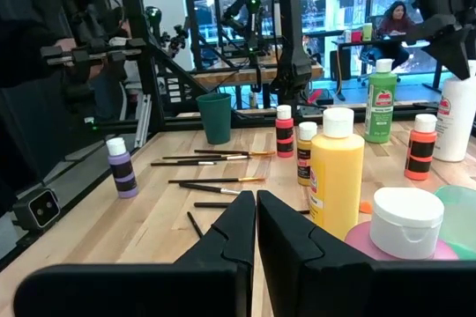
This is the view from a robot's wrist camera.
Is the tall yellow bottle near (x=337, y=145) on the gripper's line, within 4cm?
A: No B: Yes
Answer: A
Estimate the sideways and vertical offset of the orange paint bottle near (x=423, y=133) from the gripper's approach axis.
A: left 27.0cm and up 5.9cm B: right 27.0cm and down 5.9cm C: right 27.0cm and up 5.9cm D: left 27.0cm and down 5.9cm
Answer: B
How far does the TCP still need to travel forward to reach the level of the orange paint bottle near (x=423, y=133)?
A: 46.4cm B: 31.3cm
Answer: B
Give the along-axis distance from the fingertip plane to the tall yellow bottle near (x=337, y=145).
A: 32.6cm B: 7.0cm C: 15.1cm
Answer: C
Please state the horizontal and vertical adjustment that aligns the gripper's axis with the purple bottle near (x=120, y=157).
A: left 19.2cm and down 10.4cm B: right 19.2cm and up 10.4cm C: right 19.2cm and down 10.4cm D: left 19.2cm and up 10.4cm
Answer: A
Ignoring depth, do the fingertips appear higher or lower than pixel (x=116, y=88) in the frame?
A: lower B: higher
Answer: A
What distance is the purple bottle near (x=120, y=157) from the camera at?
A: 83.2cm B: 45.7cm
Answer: B
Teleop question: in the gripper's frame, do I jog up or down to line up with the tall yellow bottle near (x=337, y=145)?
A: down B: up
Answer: A
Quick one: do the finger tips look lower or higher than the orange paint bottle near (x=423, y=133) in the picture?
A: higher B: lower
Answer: B
